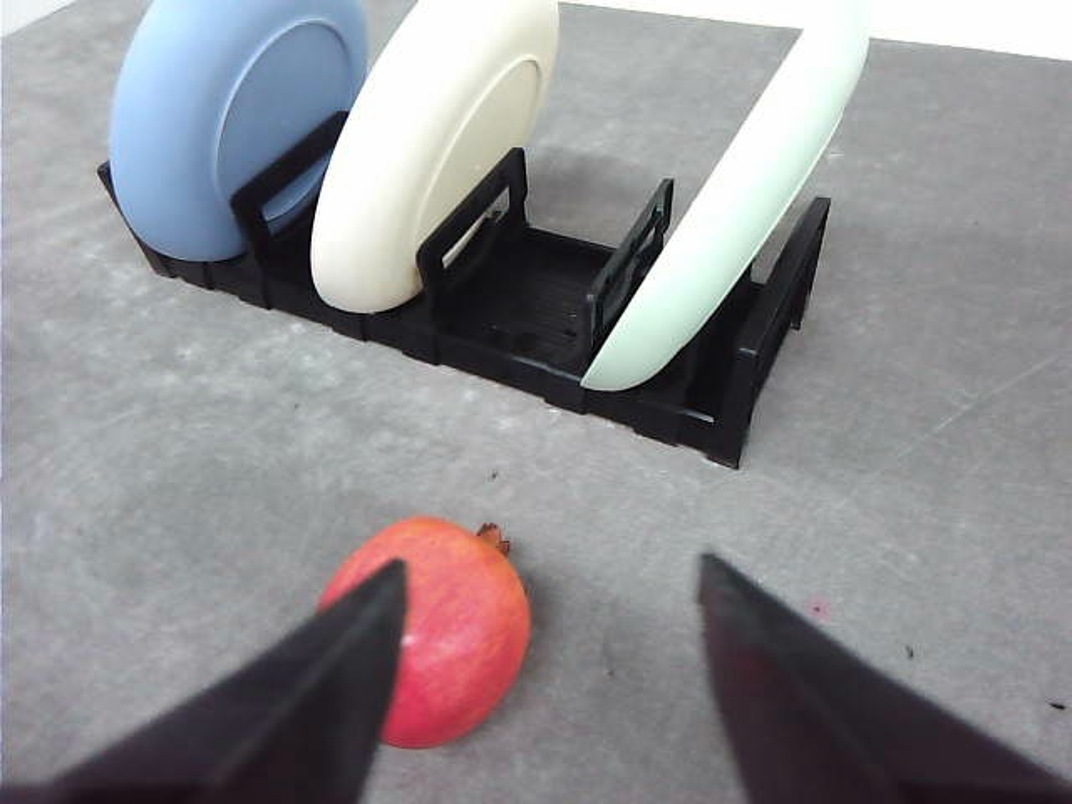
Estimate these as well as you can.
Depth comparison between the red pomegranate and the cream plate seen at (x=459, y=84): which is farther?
the cream plate

